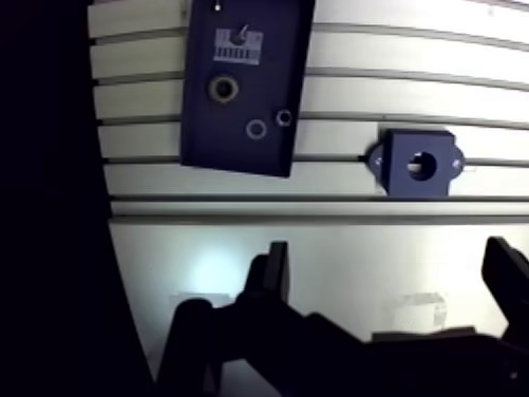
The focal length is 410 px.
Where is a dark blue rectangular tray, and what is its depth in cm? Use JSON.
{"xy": [214, 143], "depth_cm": 44.8}
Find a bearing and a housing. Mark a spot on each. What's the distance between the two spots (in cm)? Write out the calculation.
Bearing: pixel (223, 89), depth ≈ 42.2 cm
Housing: pixel (399, 171), depth ≈ 45.1 cm
Gap across the image ≈ 21.4 cm
Depth gap = 45.1 - 42.2 = 2.9 cm
Total distance = sqrt(gap across the image^2 + depth gap^2) = sqrt(21.4^2 + 2.9^2) = 21.6 cm
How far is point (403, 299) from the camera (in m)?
0.544
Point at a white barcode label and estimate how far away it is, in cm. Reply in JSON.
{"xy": [238, 48], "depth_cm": 40.6}
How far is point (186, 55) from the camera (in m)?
0.383
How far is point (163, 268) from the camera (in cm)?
50.6
